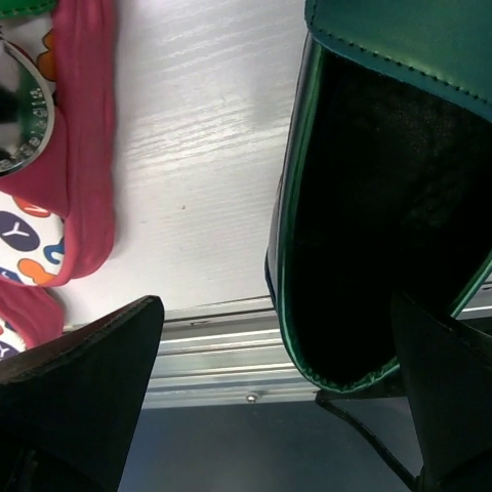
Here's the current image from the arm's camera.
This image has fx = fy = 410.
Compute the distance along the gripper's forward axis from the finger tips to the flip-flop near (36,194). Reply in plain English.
Around 5.4 cm to go.
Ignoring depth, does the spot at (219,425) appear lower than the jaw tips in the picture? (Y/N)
Y.
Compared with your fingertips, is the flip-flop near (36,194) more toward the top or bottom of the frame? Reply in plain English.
The flip-flop near (36,194) is nearer the top of the frame than the fingertips.
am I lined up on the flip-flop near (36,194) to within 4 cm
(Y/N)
N
